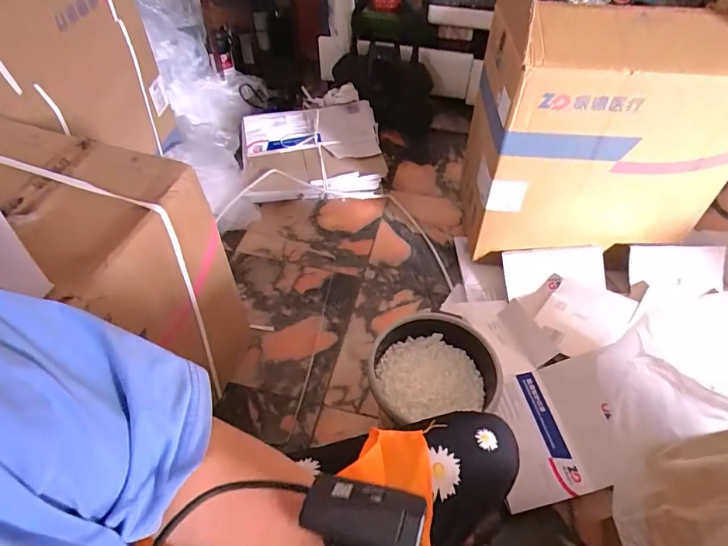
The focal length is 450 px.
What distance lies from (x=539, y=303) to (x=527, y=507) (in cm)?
47.3

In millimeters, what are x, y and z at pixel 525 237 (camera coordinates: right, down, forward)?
(420, -92, 1173)

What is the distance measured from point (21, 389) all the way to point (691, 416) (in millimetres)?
678

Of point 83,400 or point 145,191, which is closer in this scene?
point 83,400

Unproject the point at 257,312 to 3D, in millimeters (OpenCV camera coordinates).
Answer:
(-274, 103, 1160)

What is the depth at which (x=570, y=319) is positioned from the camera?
3.458 ft

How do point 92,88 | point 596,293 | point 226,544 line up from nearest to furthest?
1. point 226,544
2. point 92,88
3. point 596,293

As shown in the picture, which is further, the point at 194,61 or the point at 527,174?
the point at 194,61

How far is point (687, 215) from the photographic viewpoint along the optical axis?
1085 millimetres

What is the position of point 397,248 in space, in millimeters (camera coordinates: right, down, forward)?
(99, -72, 1324)

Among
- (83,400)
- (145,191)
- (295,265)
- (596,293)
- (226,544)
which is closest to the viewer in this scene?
(83,400)

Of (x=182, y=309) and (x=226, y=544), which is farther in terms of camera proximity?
(x=182, y=309)

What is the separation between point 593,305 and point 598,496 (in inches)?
16.17

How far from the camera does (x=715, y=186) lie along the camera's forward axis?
1027mm

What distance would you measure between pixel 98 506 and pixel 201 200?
0.604 metres

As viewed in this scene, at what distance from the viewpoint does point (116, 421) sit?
0.268m

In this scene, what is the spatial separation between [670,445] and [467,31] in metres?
1.483

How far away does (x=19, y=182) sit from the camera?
701 mm

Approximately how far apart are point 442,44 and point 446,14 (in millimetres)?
112

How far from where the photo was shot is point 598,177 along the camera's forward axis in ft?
3.414

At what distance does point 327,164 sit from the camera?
135.8 cm

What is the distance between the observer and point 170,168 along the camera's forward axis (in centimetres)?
73.9

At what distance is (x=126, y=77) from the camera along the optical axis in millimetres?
1039
